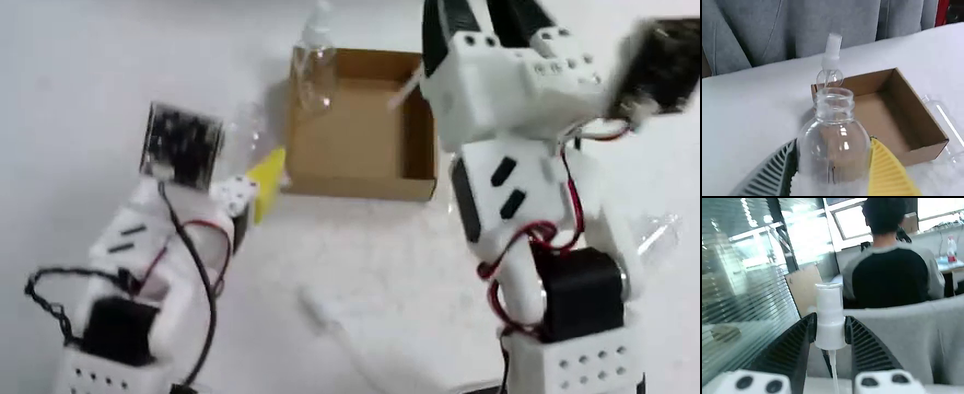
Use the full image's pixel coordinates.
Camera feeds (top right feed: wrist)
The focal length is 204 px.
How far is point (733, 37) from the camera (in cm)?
44.6
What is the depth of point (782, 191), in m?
0.090
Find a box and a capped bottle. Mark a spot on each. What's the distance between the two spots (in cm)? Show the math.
Box: pixel (891, 113), depth: about 36.1 cm
Capped bottle: pixel (830, 63), depth: about 27.8 cm
Difference across the image: about 13.2 cm
Depth difference = 36.1 - 27.8 = 8.3 cm
Distance = sqrt(difference across the image^2 + depth difference^2) = sqrt(13.2^2 + 8.3^2) = 15.6 cm
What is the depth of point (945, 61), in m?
0.440
